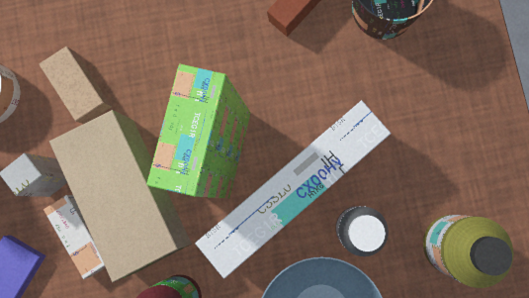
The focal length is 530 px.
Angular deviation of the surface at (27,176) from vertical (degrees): 90 degrees
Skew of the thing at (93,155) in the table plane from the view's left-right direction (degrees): 63 degrees
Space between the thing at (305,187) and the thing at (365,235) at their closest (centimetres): 2.8 cm
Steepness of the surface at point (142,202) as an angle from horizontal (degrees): 0 degrees
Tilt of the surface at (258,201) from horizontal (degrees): 0 degrees
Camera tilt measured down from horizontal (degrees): 82 degrees
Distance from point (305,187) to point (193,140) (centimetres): 13.2 cm
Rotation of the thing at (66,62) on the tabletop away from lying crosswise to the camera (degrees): 56 degrees
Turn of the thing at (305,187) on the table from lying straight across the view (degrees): 40 degrees
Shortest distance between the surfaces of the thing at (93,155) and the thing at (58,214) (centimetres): 1.3 cm
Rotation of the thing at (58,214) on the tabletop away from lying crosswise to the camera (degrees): 58 degrees
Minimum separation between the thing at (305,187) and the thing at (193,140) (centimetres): 1.7 cm
